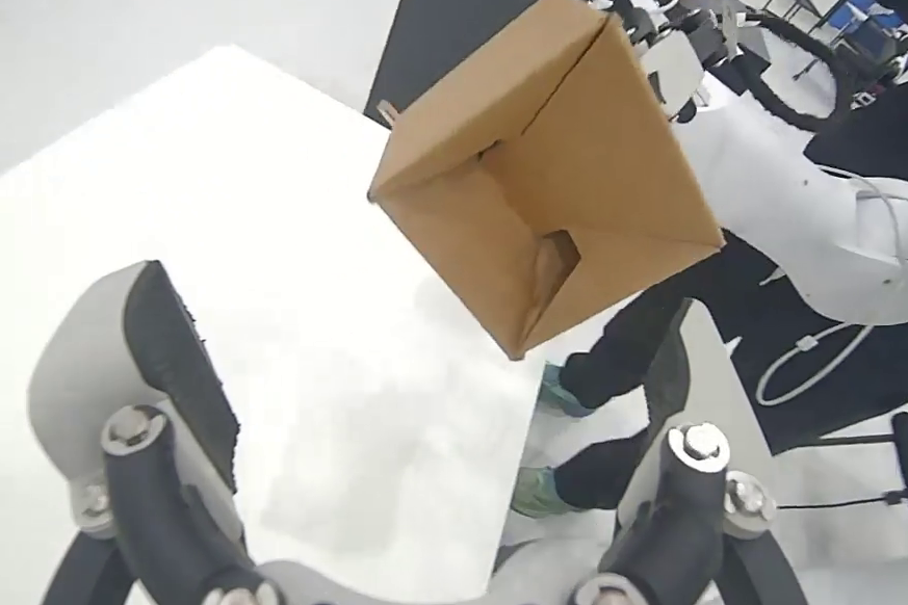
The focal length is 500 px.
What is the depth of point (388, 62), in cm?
123.5
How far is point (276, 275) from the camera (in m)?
0.529
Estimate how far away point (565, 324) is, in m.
0.171
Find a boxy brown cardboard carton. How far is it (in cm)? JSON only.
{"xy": [542, 182], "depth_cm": 16.5}
